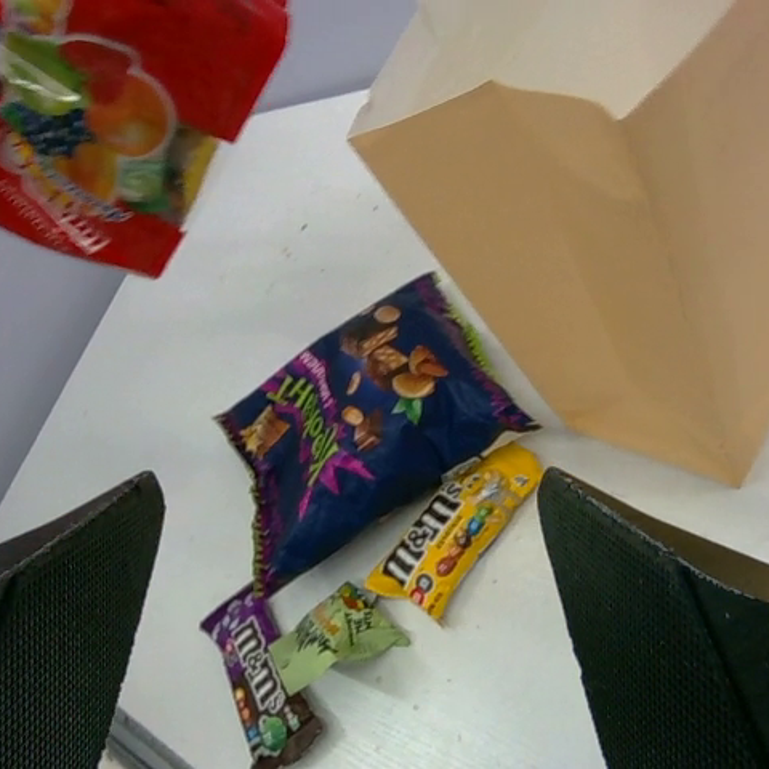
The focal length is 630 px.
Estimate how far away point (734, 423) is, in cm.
30.3
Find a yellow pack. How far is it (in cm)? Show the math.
Position in the image: (467, 513)
Opposite edges: (405, 596), (515, 444)
Size in the image = √((515 - 405)² + (596 - 444)²) = 188 px
Real size ≈ 12.4 cm
Distance from the camera = focal length × real size / size in the image = 630 × 12.4 / 188 = 41.6 cm
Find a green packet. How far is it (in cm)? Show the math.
Position in the image: (346, 628)
Opposite edges: (274, 658), (382, 612)
Size in the image = √((382 - 274)² + (658 - 612)²) = 117 px
Real size ≈ 8.0 cm
Distance from the camera = focal length × real size / size in the image = 630 × 8.0 / 117 = 43.1 cm
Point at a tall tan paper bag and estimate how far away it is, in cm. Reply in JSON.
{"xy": [652, 257], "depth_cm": 20.4}
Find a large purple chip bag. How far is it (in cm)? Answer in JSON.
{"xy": [393, 399], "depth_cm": 41.9}
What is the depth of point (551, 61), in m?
0.18
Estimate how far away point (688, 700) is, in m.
0.08
